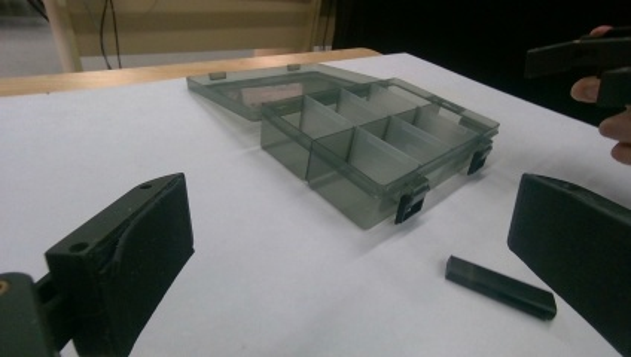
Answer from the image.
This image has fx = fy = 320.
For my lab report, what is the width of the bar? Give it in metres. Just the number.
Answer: 0.016
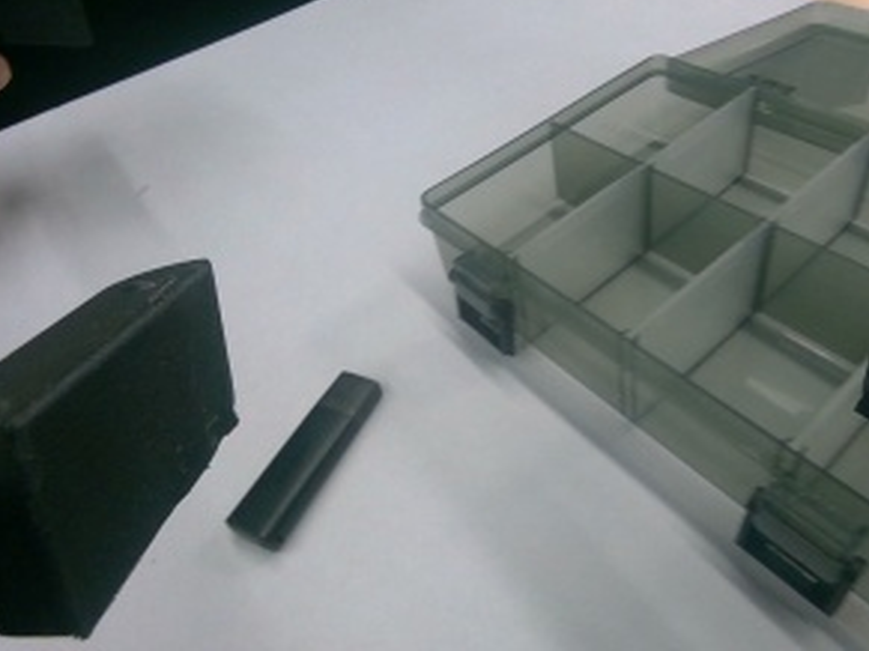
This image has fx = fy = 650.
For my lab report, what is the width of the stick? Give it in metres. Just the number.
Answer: 0.017
